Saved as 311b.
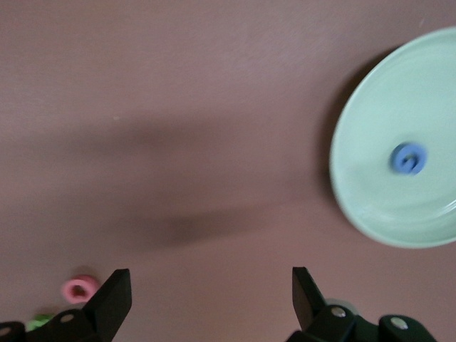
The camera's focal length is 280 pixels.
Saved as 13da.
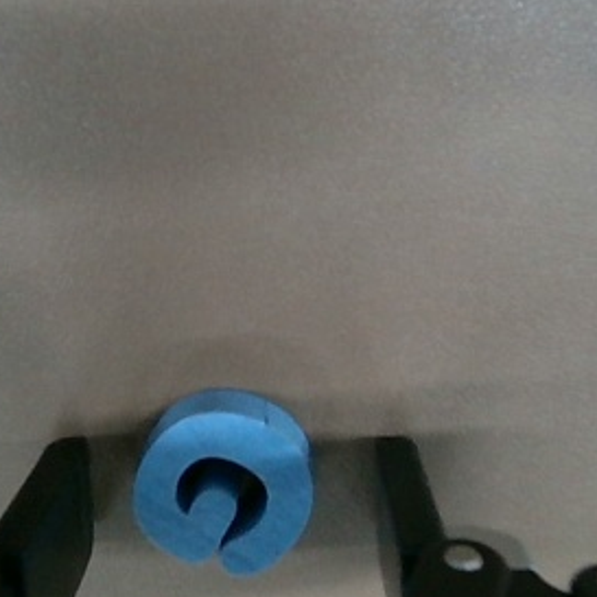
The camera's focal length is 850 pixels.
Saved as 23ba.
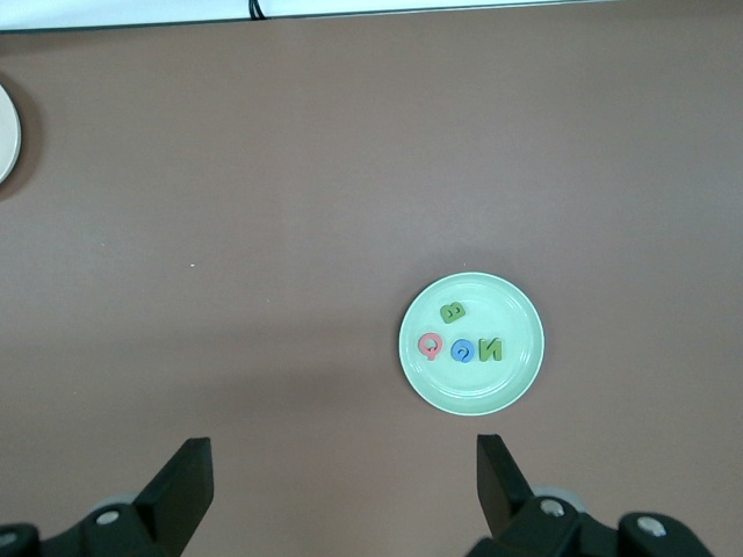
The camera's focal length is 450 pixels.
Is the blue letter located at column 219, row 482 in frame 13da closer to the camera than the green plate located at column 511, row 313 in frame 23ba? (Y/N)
Y
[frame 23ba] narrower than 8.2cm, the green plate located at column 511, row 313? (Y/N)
N
